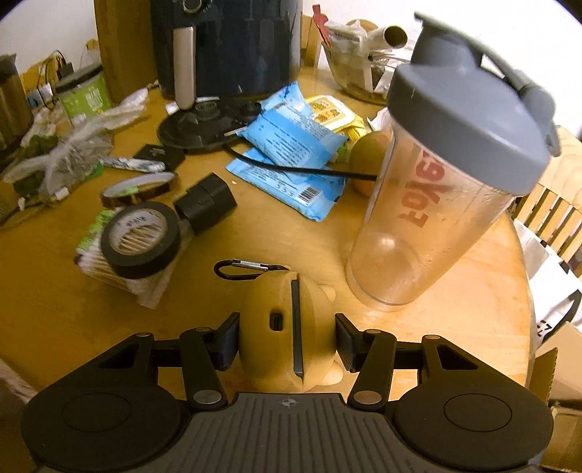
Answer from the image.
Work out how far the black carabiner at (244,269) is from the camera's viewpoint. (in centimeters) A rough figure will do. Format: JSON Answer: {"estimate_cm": 23}
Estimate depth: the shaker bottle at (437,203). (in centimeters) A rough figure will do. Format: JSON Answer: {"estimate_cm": 12}
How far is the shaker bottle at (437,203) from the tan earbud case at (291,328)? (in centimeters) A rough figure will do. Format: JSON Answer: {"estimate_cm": 9}
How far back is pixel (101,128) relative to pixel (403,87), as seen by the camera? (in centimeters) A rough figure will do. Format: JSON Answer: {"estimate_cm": 22}
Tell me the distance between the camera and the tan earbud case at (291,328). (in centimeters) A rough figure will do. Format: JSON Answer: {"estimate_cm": 10}
